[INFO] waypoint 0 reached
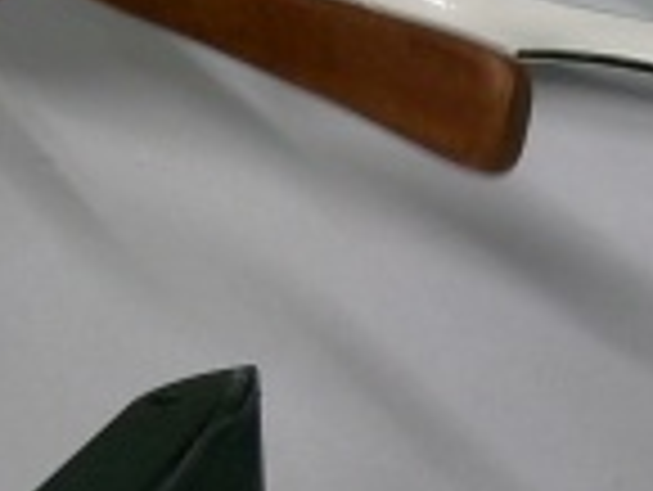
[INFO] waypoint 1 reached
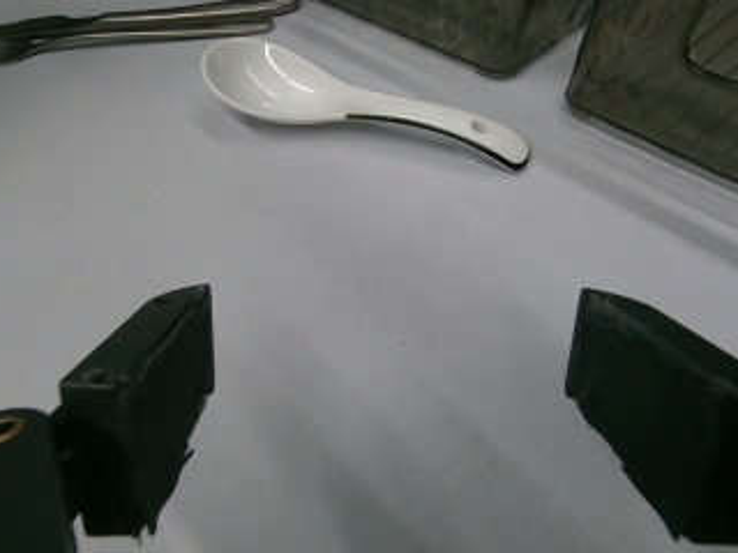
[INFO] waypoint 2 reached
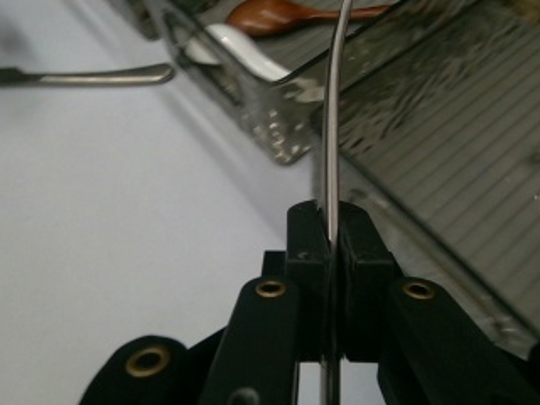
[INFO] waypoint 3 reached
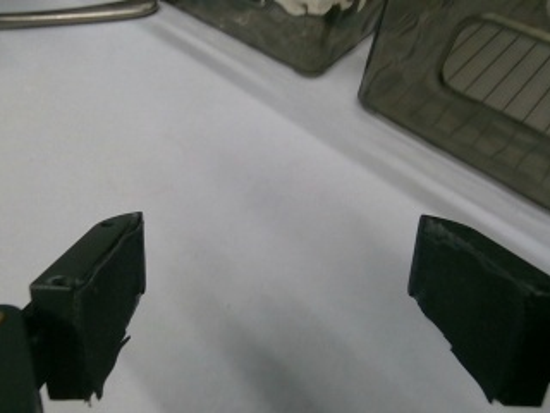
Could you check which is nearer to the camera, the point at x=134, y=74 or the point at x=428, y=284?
The point at x=428, y=284.
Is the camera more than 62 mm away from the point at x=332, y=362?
Yes.
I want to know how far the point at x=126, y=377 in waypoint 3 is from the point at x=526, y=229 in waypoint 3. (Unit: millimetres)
About 166 mm.
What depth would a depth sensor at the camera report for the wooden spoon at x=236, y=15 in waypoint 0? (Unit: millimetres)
About 163 mm.
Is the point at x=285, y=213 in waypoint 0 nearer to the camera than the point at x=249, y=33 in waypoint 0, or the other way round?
The point at x=249, y=33 in waypoint 0.
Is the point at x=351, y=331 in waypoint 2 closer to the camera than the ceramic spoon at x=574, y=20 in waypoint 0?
Yes.
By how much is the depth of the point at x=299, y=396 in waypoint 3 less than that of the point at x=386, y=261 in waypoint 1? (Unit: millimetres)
39 mm.
